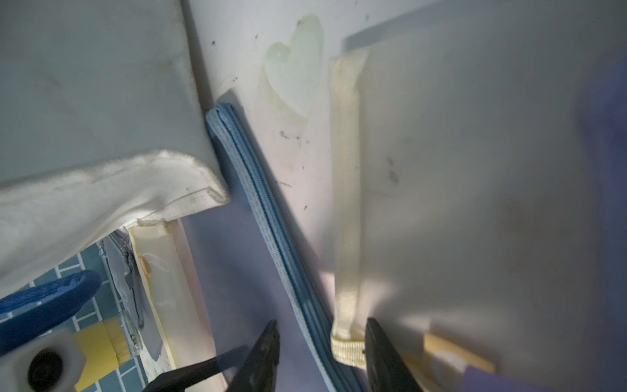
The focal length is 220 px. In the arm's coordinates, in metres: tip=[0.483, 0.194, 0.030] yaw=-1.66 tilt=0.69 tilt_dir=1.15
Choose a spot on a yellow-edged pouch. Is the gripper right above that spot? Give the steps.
Yellow-edged pouch: at (346, 203)
Spot straight below the gripper: (328, 318)
Error right in the image ≈ 0.006 m
Error up in the image ≈ 0.052 m
Image right, in the arm's axes = (cos(yaw), sin(yaw)) = (cos(-1.66), sin(-1.66)) = (-0.089, -0.996)
Image up, in the arm's axes = (-sin(yaw), cos(yaw)) = (0.996, -0.089)
Move = error right × image right + error up × image up = 0.006 × (-0.089, -0.996) + 0.052 × (0.996, -0.089) = (0.051, -0.011) m
New position = tip + move = (0.483, 0.194) + (0.051, -0.011) = (0.534, 0.183) m
Distance to move = √(0.051² + (-0.011)²) = 0.052 m
Lined up (within 0.02 m)? 0.052 ≥ 0.02, so no
